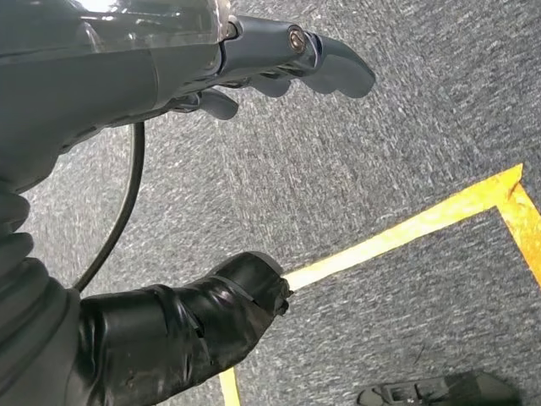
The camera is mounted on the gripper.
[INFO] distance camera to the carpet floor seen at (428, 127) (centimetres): 17.6
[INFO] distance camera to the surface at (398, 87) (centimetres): 18.8
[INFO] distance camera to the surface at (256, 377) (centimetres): 20.0
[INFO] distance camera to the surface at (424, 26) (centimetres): 18.8
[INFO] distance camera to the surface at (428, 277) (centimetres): 16.2
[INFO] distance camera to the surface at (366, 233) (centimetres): 18.2
